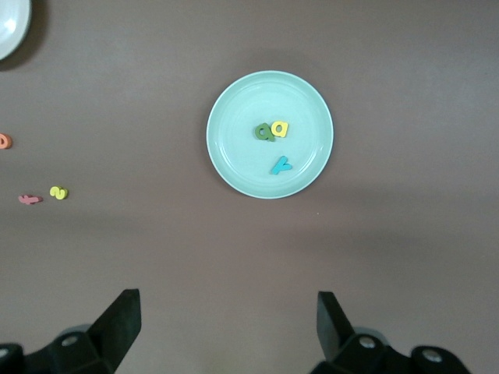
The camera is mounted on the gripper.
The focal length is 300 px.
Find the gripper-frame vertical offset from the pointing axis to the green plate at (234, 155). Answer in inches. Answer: up: 2.9 in
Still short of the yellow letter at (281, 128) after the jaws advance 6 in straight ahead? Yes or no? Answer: yes
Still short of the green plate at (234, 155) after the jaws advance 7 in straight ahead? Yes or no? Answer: yes
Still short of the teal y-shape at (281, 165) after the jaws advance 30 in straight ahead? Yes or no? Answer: no
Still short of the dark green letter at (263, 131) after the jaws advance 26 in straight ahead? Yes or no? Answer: no
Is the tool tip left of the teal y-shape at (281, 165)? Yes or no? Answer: yes
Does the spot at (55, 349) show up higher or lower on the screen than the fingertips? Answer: lower
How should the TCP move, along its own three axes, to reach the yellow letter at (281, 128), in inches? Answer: right: 2.4 in, up: 4.6 in, forward: 13.1 in
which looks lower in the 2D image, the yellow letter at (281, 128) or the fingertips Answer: the fingertips
